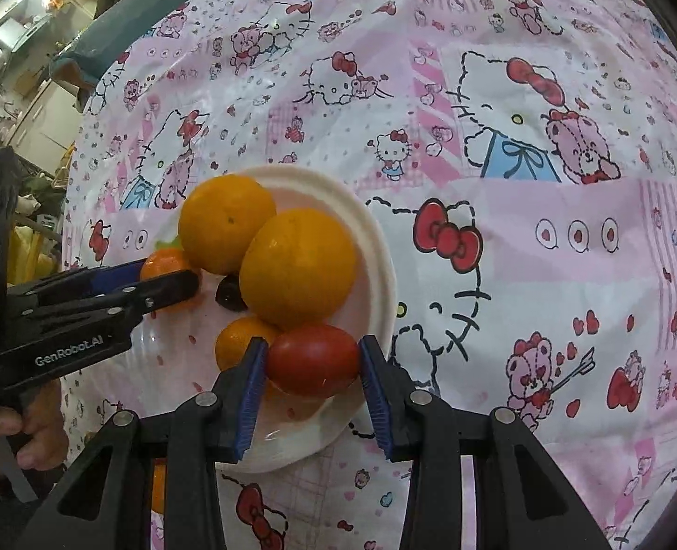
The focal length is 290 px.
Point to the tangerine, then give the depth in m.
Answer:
(164, 260), 0.163 m

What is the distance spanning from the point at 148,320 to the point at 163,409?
7.1 centimetres

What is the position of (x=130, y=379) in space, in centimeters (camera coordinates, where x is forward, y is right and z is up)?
(18.5, -17.4, -9.0)

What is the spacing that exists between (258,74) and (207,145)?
9.9 cm

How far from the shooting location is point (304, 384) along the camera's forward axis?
105 mm

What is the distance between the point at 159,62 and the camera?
28.5 centimetres

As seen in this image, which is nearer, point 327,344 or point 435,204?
point 327,344

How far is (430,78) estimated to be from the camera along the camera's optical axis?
180mm

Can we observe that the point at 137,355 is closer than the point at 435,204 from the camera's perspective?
No

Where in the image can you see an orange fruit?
[158,487]

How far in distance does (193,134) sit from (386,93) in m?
0.187

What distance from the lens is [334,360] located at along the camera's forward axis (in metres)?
0.107

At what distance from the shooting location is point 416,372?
0.131 metres

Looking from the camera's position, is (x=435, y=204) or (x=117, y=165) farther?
(x=117, y=165)

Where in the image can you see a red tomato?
[313,359]

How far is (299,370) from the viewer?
4.12 inches

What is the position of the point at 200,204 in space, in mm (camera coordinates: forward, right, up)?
(154, -82, 42)

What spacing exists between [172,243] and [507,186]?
0.237m

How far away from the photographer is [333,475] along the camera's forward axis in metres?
0.125

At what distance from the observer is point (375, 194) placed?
16.9 centimetres
